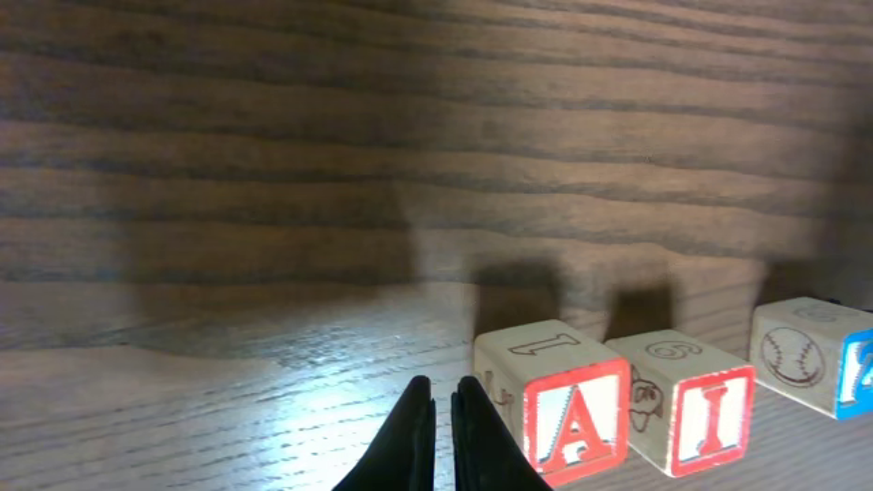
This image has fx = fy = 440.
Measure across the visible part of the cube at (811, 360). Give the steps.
True size ~ 4.0 cm
Opposite edges: (811, 299), (811, 407)
Apparent size = 407 - 299 = 108 px
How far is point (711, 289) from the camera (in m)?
0.155
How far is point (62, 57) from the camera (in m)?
0.086
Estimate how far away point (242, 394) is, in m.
0.107
